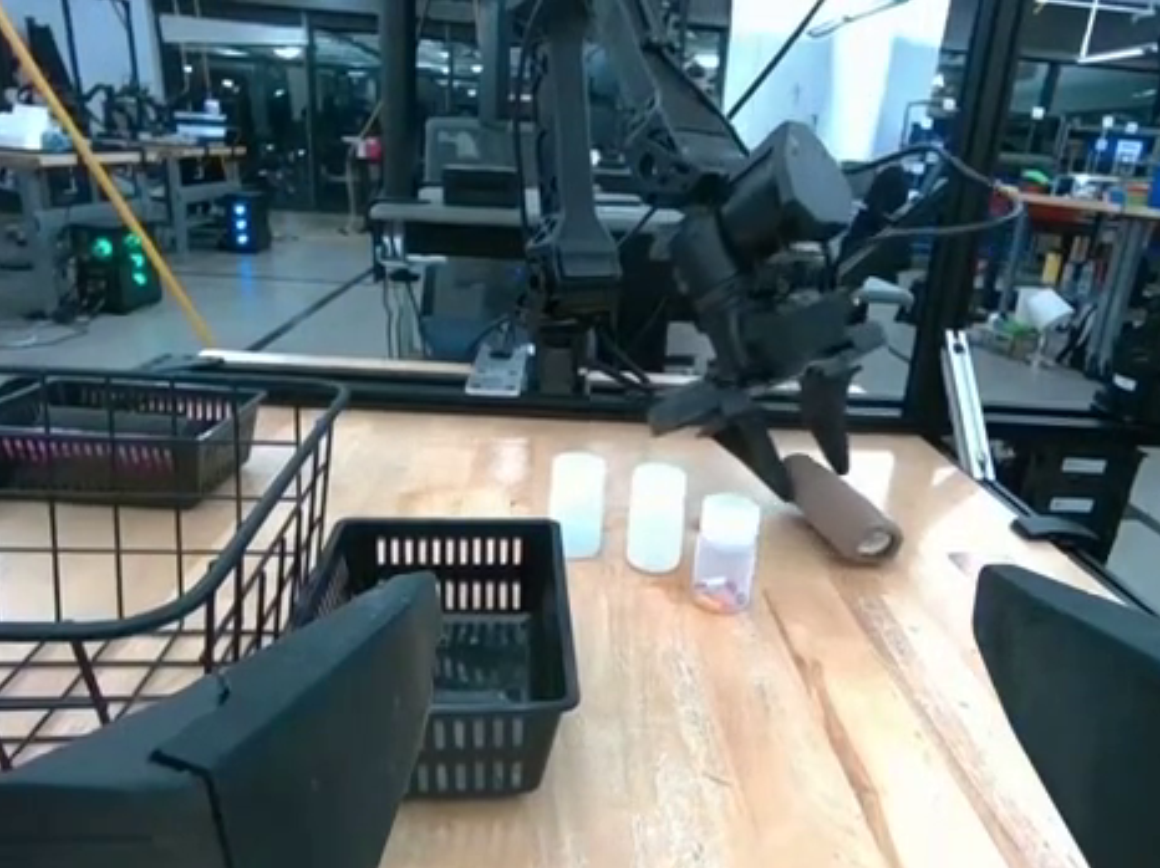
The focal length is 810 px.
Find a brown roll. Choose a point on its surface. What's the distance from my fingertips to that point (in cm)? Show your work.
Where the fingertips would meet: pixel (711, 594), depth: about 11.0 cm
Brown roll: pixel (835, 516), depth: about 53.5 cm
Forward = object depth - fingertip depth = 53.5 - 11.0 = 42.5 cm
Right of the fingertips: about 12.2 cm
Down from the fingertips: about 2.2 cm
Total distance = sqrt(forward^2 + right^2 + down^2) = sqrt(42.5^2 + 12.2^2 + 2.2^2) = 44.3 cm
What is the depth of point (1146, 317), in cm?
74.1
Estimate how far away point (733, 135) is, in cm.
58.3
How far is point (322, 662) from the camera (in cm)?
7.7
